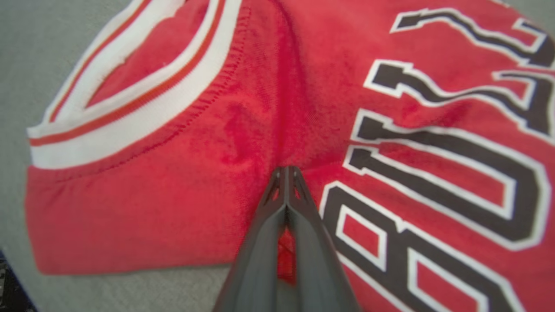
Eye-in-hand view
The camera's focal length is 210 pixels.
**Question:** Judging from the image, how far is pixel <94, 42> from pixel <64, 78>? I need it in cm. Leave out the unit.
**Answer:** 3.0

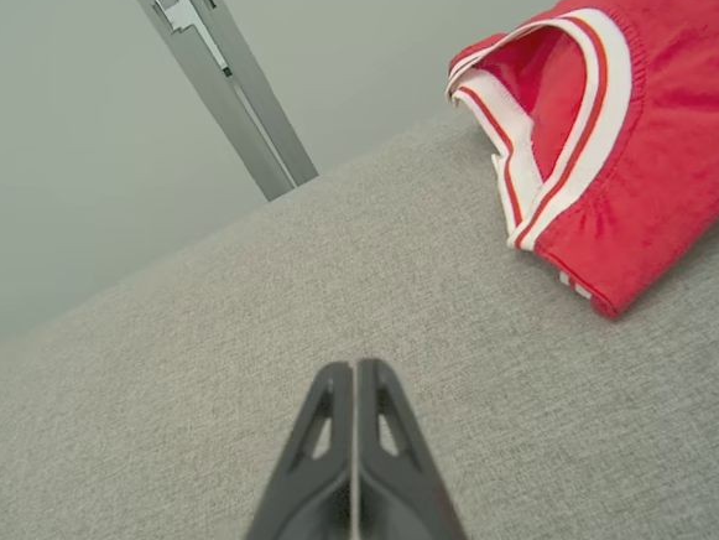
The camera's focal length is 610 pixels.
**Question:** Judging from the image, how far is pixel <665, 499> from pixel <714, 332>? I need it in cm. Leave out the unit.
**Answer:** 6.3

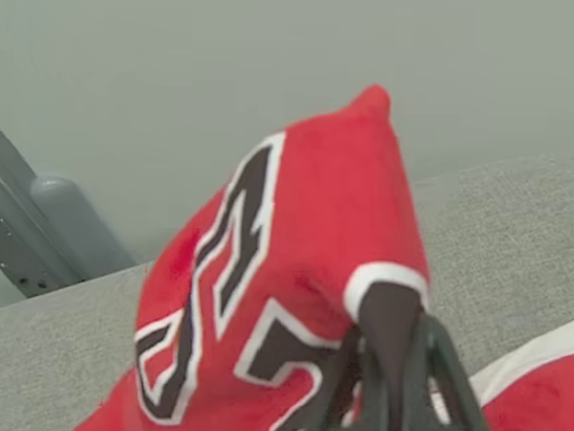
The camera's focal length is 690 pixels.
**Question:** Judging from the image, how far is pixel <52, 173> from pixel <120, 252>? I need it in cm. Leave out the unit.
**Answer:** 11.3

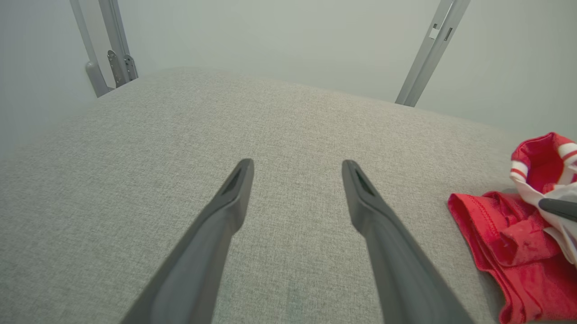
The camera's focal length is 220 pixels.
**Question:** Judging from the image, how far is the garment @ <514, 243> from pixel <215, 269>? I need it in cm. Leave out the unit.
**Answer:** 22.1

